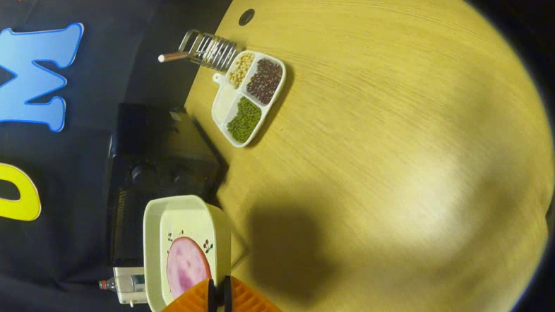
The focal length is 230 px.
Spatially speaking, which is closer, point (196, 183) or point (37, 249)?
point (196, 183)

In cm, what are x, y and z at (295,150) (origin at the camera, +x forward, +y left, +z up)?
(28.0, -2.2, 0.9)

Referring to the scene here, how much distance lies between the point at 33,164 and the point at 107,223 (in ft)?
1.474

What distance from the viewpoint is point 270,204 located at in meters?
0.296

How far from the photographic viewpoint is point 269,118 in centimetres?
32.2

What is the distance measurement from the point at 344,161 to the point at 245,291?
169 millimetres

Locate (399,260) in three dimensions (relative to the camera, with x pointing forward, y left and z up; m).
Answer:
(0.163, -0.115, -0.094)

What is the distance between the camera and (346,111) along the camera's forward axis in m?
0.236

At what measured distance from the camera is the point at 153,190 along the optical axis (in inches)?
12.53

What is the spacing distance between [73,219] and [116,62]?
2.114ft

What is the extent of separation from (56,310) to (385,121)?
5.355 feet

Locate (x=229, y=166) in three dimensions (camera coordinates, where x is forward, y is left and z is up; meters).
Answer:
(0.378, 0.079, -0.019)

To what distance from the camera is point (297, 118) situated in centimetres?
28.5

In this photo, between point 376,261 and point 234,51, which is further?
point 234,51

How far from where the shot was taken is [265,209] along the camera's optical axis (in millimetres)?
300

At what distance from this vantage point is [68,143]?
44.7 centimetres

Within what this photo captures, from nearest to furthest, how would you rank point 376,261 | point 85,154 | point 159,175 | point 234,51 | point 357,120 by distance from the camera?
point 376,261 → point 357,120 → point 159,175 → point 234,51 → point 85,154

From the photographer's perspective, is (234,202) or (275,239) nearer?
(275,239)

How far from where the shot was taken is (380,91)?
8.14 inches

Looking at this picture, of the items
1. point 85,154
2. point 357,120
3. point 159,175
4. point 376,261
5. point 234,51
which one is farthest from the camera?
point 85,154

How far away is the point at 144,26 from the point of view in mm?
419

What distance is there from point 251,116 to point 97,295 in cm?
127.7

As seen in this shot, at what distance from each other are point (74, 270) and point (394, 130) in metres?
1.299
